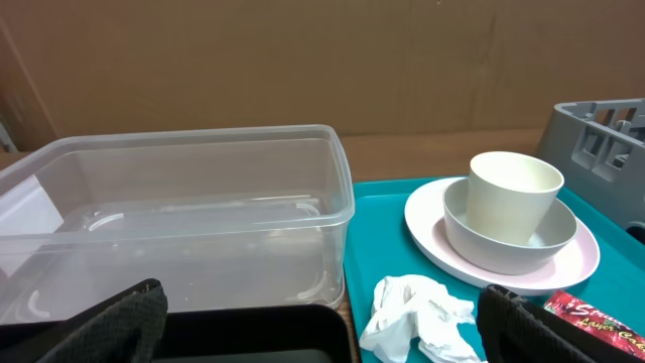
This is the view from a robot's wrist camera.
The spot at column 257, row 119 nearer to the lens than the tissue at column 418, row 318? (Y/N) N
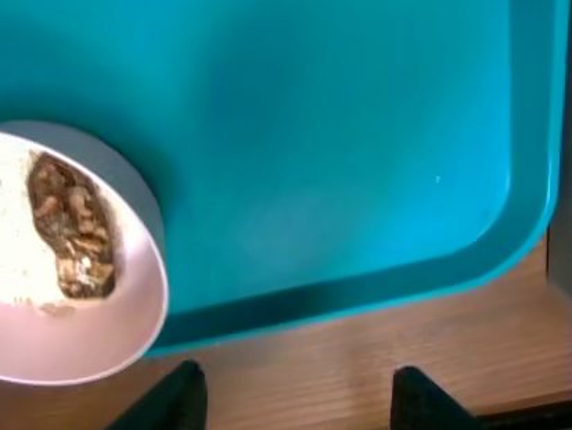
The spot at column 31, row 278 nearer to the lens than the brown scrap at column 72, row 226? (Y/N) N
